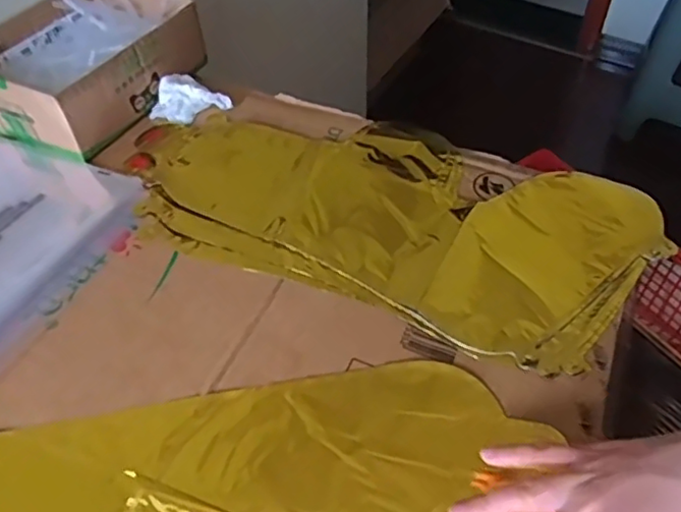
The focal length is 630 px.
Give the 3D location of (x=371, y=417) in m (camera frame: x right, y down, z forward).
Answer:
(0.021, 0.104, 0.414)

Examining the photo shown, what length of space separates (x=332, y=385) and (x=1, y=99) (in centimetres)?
37.6

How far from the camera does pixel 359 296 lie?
47.5 centimetres

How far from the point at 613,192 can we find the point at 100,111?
0.454 metres

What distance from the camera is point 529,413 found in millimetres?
412

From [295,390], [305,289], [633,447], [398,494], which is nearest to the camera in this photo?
[633,447]

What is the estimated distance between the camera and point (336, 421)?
41.1 cm

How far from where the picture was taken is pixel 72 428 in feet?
1.359

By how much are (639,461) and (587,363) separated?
114mm

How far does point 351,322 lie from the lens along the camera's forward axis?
0.459 metres

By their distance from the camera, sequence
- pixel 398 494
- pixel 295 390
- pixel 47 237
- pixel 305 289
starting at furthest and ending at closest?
pixel 47 237
pixel 305 289
pixel 295 390
pixel 398 494

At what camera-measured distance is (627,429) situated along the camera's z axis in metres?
0.621

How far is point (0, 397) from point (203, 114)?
0.990ft

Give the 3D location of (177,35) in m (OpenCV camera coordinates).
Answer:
(-0.154, -0.213, 0.616)

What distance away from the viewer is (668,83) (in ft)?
5.510

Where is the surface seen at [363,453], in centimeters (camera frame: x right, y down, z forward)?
(1.6, 12.2, 39.9)

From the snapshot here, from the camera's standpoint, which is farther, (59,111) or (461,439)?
(59,111)

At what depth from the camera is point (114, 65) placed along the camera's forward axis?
56.7cm

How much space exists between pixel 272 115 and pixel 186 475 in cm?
34.9

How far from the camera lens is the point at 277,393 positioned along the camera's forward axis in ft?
1.392

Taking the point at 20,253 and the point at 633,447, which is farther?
the point at 20,253

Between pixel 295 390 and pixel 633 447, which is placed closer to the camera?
pixel 633 447

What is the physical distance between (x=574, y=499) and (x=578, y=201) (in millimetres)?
272
